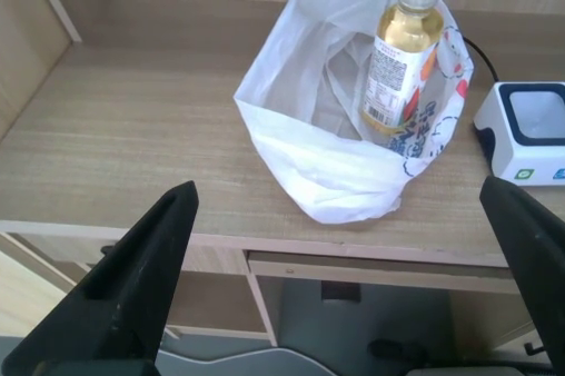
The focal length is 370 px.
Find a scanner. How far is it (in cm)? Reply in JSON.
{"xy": [537, 134], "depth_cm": 40.8}
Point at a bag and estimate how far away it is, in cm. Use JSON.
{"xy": [326, 166], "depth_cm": 36.4}
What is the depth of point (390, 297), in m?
1.09
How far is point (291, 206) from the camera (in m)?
0.42
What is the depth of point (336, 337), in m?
1.02
